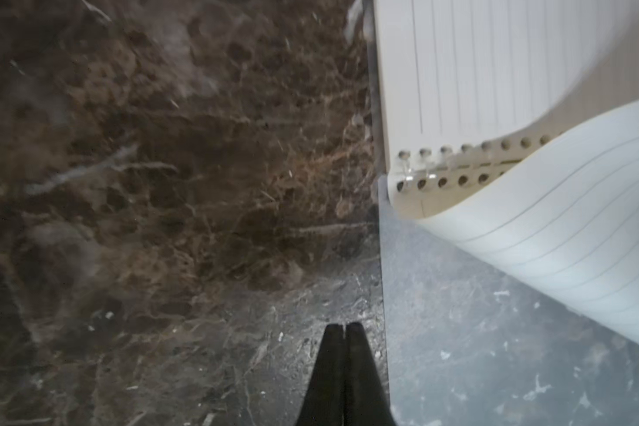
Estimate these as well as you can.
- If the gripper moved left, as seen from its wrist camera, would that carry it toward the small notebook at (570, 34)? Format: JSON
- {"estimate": "no"}
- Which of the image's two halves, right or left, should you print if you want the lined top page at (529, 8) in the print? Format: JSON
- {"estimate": "right"}
